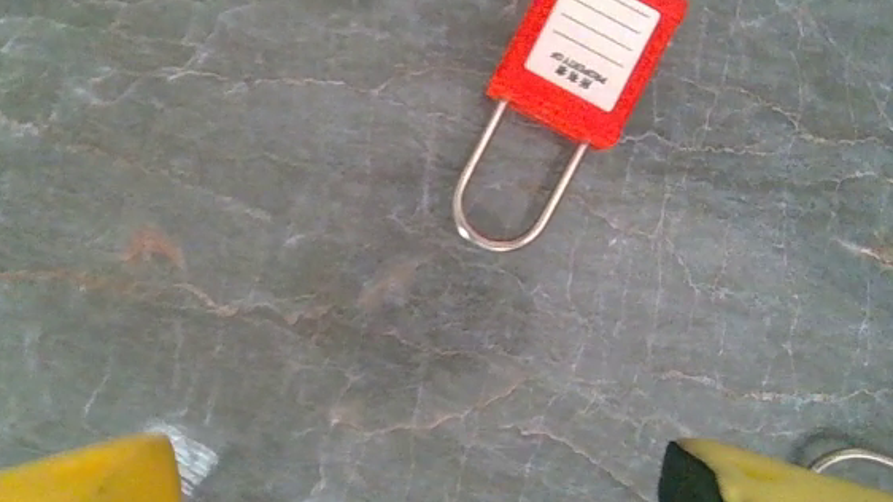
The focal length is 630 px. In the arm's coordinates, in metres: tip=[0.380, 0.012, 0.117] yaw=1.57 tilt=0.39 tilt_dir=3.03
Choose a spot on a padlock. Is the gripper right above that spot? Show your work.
Padlock: at (591, 42)
Spot straight below the gripper: (405, 331)
Gap right in the picture ≈ 0.052 m
Gap up in the picture ≈ 0.083 m
Picture right, in the arm's axes = (cos(yaw), sin(yaw)) = (cos(1.57), sin(1.57)) = (0.001, 1.000)
Picture up, in the arm's axes = (-sin(yaw), cos(yaw)) = (-1.000, 0.001)
Move = gap right · picture right + gap up · picture up = 0.052 · (0.001, 1.000) + 0.083 · (-1.000, 0.001) = (-0.083, 0.052) m
Target = tip + move = (0.380, 0.012) + (-0.083, 0.052) = (0.297, 0.064) m
Distance to move = √((-0.083)² + 0.052²) = 0.098 m
Lined up (within 0.02 m)? 0.098 ≥ 0.02, so no
